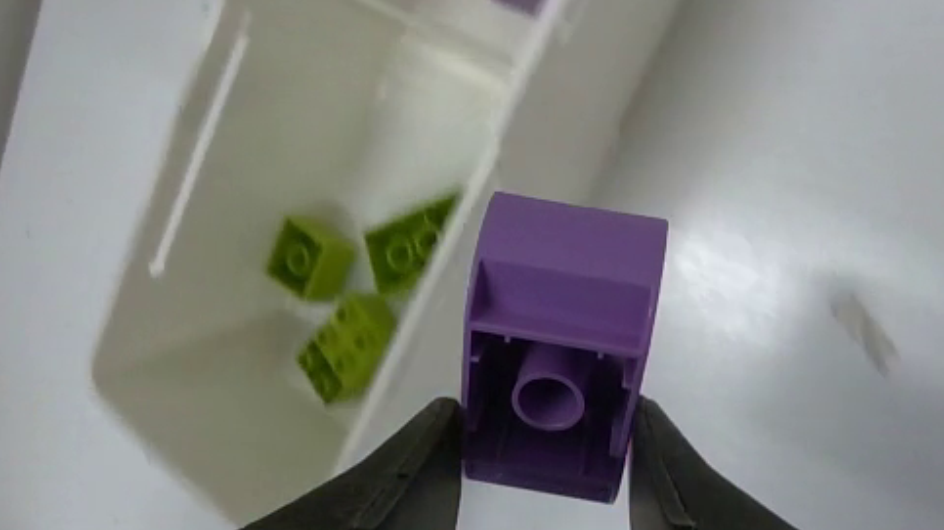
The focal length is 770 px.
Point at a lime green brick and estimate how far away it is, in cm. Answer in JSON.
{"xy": [311, 261], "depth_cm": 36.0}
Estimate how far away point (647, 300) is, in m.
0.129
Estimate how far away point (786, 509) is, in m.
0.287
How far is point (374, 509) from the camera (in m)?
0.090
